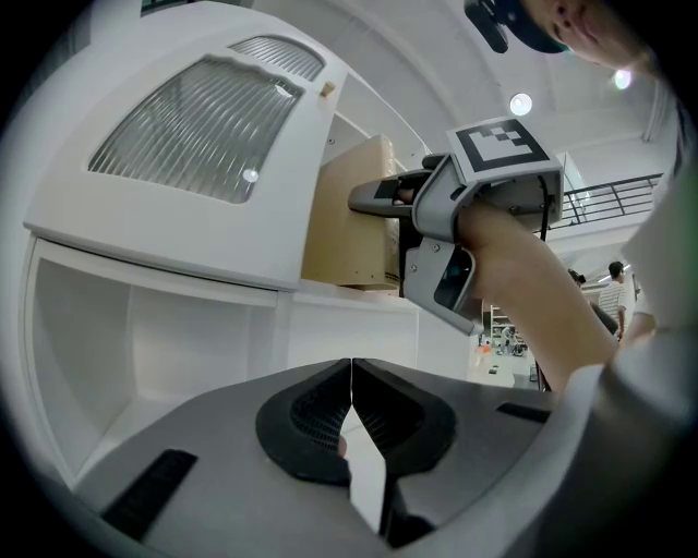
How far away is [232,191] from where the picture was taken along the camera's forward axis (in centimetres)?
11.6

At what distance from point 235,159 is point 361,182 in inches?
5.58

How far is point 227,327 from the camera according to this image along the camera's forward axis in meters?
0.28

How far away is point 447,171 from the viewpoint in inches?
3.47

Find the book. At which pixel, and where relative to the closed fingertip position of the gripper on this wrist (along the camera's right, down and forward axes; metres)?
(352, 217), offset (-0.005, -0.126, 0.078)

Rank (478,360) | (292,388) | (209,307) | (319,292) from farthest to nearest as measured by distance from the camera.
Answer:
(478,360) → (209,307) → (319,292) → (292,388)

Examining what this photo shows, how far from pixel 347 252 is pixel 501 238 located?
0.14 meters

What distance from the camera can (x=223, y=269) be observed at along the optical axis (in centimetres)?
10.6

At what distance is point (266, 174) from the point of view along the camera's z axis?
13.2 cm

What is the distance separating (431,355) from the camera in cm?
64.7

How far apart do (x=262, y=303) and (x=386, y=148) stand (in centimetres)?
22.8

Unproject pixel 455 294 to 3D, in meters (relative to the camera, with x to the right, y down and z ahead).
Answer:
(0.071, 0.011, 0.100)

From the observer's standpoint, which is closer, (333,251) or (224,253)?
(224,253)

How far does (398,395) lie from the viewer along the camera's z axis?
64mm

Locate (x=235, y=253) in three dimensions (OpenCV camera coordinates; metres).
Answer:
(-0.090, -0.019, 0.113)

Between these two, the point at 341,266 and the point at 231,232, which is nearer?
the point at 231,232

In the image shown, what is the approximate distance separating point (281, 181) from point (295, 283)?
0.10m

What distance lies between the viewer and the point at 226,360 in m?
0.27
